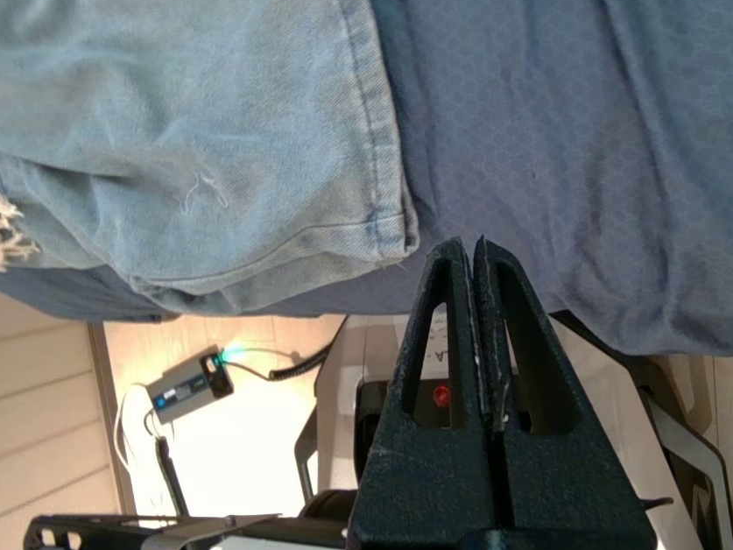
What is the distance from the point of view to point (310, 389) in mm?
1143

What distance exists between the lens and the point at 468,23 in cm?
27.2

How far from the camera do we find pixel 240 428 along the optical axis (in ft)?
4.226

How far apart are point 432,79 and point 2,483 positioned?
1.435 m

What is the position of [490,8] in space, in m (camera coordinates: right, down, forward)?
(0.060, -0.128, 0.264)

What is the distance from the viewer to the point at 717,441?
753 mm

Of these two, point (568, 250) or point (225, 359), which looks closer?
point (568, 250)

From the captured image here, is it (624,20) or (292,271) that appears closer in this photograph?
(624,20)

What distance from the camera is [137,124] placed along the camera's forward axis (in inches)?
13.48

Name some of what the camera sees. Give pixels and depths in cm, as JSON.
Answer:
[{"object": "leg hem", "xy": [384, 178], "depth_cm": 30.2}]

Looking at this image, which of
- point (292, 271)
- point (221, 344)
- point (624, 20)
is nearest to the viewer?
point (624, 20)

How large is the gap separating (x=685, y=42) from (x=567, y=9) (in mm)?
54

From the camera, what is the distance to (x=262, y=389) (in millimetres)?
1220

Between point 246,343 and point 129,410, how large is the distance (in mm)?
445

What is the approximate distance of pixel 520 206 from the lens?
11.20 inches

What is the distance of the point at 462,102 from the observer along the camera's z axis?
28.4 centimetres

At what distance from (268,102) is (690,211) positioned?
215 mm

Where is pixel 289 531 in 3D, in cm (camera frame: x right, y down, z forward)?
(-6.5, 22.0, 48.8)
